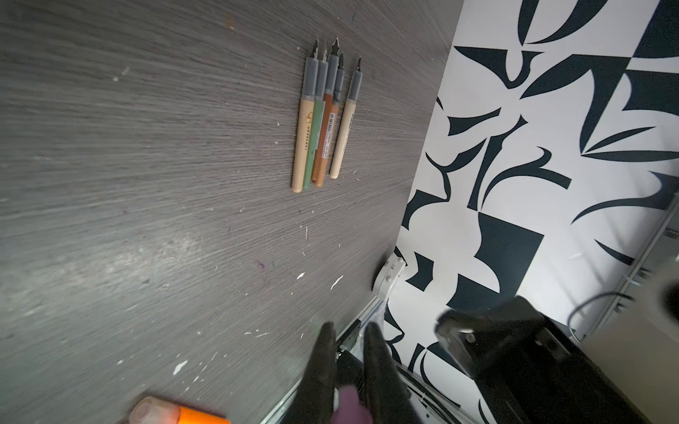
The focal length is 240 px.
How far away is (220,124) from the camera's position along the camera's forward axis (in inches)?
6.28

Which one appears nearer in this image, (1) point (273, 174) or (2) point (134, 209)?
(2) point (134, 209)

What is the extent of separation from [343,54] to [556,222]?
0.551 meters

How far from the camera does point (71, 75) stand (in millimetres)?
102

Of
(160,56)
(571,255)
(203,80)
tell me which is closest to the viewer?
(160,56)

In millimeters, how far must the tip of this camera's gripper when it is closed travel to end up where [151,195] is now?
136

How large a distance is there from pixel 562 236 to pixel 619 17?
0.383 metres

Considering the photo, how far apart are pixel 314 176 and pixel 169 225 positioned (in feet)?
0.421

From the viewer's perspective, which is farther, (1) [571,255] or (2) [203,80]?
(1) [571,255]

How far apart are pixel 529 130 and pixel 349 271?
0.470 meters

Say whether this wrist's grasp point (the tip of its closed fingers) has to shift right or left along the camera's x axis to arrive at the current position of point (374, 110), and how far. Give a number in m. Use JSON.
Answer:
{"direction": "right", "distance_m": 0.037}

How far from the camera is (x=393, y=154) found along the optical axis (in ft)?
1.398

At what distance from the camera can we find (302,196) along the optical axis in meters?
0.254

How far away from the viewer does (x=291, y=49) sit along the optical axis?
0.186 meters

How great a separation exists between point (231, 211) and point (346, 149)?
15.5 cm

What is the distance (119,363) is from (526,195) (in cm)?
66.7

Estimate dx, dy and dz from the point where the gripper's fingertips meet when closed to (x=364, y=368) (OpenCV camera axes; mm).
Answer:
(6, 1, -15)

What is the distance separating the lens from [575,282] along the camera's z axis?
0.503m

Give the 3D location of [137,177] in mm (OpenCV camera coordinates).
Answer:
(-117, -13, 131)

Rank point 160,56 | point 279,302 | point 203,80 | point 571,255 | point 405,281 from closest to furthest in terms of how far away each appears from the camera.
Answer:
point 160,56 → point 203,80 → point 279,302 → point 571,255 → point 405,281

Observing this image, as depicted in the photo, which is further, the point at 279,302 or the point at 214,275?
the point at 279,302

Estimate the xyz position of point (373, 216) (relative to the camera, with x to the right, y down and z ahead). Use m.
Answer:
(0.049, 0.024, 0.444)

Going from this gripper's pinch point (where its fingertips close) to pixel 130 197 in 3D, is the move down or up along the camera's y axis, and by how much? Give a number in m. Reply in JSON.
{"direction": "up", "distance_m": 0.054}

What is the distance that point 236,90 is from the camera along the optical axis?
0.529ft

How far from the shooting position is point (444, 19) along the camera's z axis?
423 millimetres

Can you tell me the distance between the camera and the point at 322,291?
1.198ft

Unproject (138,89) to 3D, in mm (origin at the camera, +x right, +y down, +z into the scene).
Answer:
(-107, -54, 120)
